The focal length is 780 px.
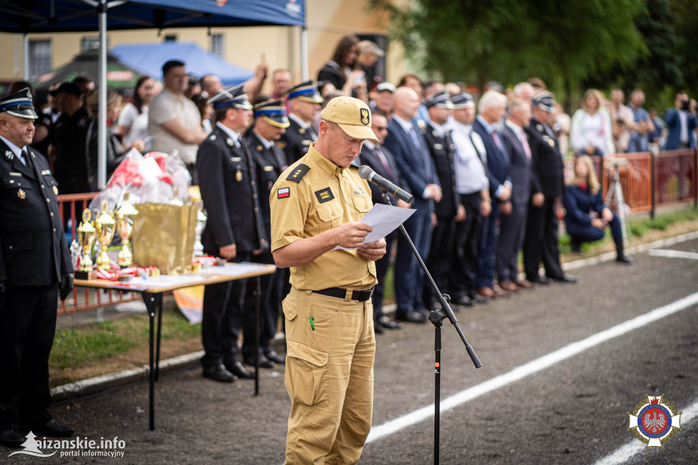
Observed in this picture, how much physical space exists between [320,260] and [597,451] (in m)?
2.43

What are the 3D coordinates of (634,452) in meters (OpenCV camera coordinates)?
(1.86, 1.43, 5.06)

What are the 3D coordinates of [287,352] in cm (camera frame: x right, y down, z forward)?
(-33, 65, 420)

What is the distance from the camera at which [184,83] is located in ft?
30.0

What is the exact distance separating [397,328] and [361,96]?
3341mm

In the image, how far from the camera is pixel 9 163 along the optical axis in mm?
5207

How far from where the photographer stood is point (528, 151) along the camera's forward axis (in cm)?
1072

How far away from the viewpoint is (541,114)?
11.1 m

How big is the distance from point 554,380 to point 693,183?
13375 mm

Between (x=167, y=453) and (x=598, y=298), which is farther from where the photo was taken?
(x=598, y=298)

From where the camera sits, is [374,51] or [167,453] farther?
[374,51]

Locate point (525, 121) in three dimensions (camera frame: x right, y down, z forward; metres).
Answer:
(2.42, -1.52, 10.65)

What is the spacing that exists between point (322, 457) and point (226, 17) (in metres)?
7.19

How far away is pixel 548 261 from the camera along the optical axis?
443 inches

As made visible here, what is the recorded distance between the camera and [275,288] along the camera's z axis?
771 centimetres

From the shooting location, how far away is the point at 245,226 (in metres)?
7.06

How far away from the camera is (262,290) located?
295 inches

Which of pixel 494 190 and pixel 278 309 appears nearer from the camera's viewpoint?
pixel 278 309

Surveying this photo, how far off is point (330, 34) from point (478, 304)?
25336 millimetres

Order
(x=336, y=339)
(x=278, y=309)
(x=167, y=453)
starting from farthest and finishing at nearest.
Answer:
1. (x=278, y=309)
2. (x=167, y=453)
3. (x=336, y=339)

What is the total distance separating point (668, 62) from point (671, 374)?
26331mm

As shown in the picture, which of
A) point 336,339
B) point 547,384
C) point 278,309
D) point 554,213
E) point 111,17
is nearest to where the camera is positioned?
point 336,339

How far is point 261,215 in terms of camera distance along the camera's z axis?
7.36m
